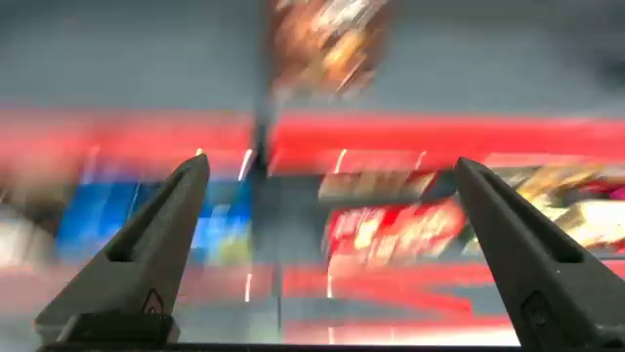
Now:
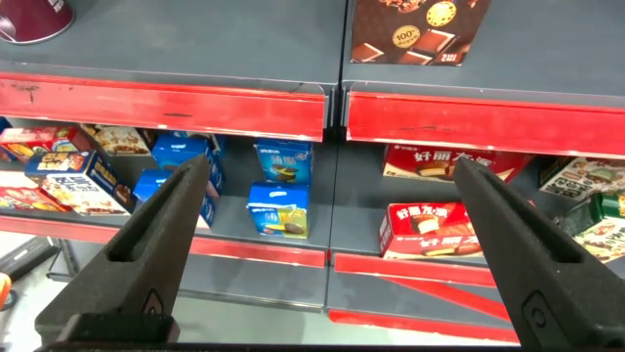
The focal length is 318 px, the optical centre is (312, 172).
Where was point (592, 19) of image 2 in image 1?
[466, 47]
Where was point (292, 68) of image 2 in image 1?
[220, 100]
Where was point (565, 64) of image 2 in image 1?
[449, 85]
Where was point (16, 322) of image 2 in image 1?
out of view
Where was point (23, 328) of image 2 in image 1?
out of view
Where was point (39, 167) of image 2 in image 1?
out of view
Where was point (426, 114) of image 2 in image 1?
[343, 133]
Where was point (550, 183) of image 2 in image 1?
hidden
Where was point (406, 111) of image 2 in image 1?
[327, 132]
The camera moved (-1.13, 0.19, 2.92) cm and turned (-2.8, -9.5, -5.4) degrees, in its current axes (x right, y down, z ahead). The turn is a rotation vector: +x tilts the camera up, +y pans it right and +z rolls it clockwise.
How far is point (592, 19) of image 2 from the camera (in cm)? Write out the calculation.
Match in image 1: (466, 47)
Lens distortion: small
Corrected for the turn = (466, 47) rotated by (2.8, 9.5, 5.4) degrees = (556, 34)
Disparity in x = 556 - 592 = -36 px
Pixels from centre = 556 - 312 = 244 px
Depth = (focal length * move right - pixels from centre * move ahead) / disparity = (318 * (-1.13) - 244 * 2.92) / (-36) = (-359.34 - 712.48) / (-36) = -1071.82 / (-36) = 29.8 cm
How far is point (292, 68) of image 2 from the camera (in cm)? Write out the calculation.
Match in image 1: (220, 100)
Lens distortion: small
Corrected for the turn = (220, 100) rotated by (2.8, 9.5, 5.4) degrees = (282, 80)
Disparity in y = 80 - 68 = 12 px
Pixels from centre = 80 - 172 = -92 px
Depth = (focal length * move down - pixels from centre * move ahead) / disparity = (318 * 0.19 - (-92) * 2.92) / 12 = (60.42 - (-268.64)) / 12 = 329.06 / 12 = 27.4 cm
